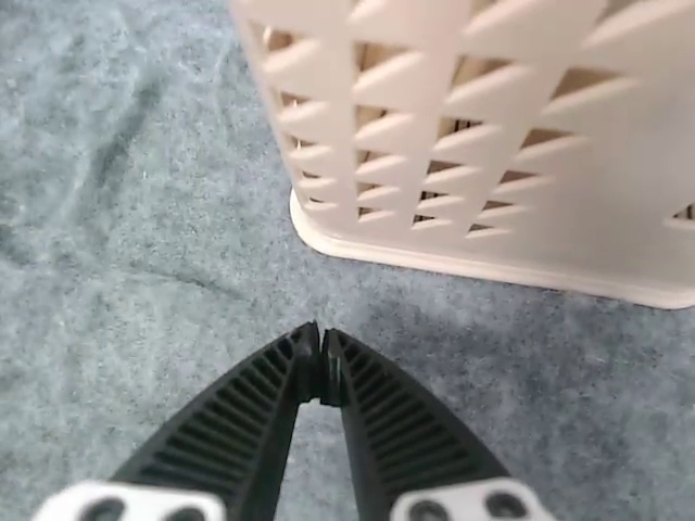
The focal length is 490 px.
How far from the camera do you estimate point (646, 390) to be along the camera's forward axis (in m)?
0.150

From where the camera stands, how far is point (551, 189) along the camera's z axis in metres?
0.102

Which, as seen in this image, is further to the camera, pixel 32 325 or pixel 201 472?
pixel 32 325

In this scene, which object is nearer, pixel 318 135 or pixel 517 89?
pixel 517 89

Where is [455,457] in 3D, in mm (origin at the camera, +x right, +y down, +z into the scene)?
(19, 34, 84)

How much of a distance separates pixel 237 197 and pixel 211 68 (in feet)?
0.180

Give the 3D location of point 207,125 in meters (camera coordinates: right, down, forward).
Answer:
(-0.050, -0.048, 0.182)

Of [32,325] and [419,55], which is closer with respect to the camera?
[419,55]

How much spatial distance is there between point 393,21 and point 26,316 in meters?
0.153

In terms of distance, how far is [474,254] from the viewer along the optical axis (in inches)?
5.99

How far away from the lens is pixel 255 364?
112 millimetres

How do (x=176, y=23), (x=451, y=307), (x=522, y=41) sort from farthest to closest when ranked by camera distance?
1. (x=176, y=23)
2. (x=451, y=307)
3. (x=522, y=41)

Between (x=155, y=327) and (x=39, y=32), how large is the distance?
13.2cm

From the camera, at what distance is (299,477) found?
0.473 feet

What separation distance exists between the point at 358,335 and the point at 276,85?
0.301ft

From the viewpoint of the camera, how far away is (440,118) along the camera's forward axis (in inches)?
3.42

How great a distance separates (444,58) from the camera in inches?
2.83

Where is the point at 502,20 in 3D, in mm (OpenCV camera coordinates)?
(21, -30, 64)

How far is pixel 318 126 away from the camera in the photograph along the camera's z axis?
97 millimetres

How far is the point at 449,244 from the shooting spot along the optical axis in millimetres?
148

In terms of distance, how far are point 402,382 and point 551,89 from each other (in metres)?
0.063

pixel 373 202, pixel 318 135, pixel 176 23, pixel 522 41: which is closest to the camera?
pixel 522 41

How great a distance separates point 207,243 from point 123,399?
55 mm
